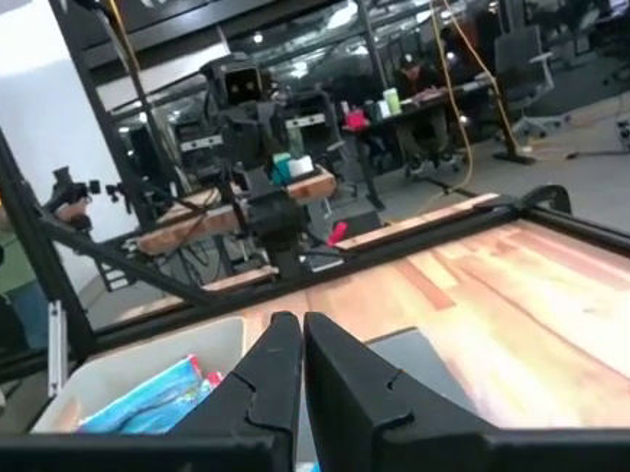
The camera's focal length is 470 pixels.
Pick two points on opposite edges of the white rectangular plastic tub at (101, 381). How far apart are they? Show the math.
Physical size ≈ 20.3 cm
Edges: (47, 406), (245, 336)
Apparent size = sqrt((245 - 47)^2 + (406 - 336)^2) = 210 px
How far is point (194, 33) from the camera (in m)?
5.003
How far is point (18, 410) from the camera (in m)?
2.771
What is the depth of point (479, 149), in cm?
473.7
